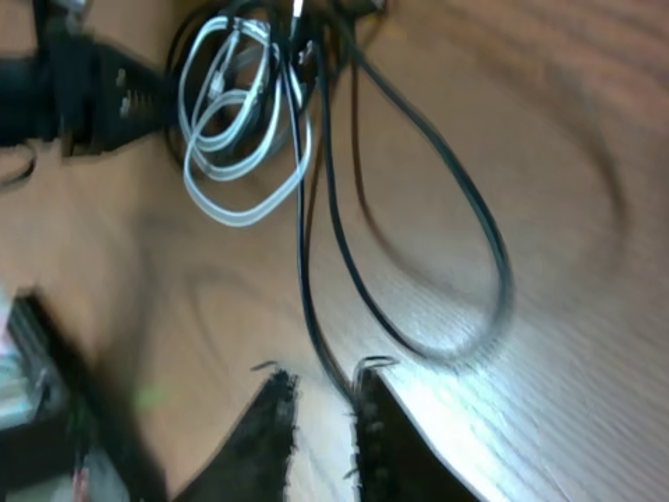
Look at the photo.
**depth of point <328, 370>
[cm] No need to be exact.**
About 28 cm

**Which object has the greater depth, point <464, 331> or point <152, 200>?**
Point <152, 200>

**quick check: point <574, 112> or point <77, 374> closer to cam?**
Point <574, 112>

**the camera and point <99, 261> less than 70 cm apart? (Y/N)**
Y

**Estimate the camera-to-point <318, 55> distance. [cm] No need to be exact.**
About 29 cm

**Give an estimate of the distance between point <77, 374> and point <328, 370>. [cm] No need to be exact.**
About 30 cm

